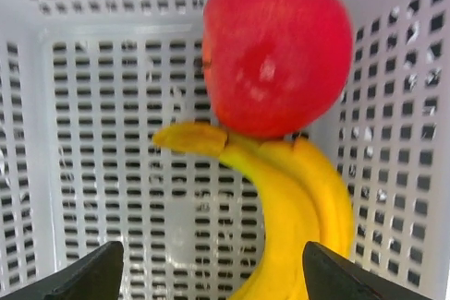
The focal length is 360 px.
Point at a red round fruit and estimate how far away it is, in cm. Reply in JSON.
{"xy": [277, 54], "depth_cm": 15.4}
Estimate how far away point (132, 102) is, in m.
0.238
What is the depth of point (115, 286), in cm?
13.9
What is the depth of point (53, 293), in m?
0.092
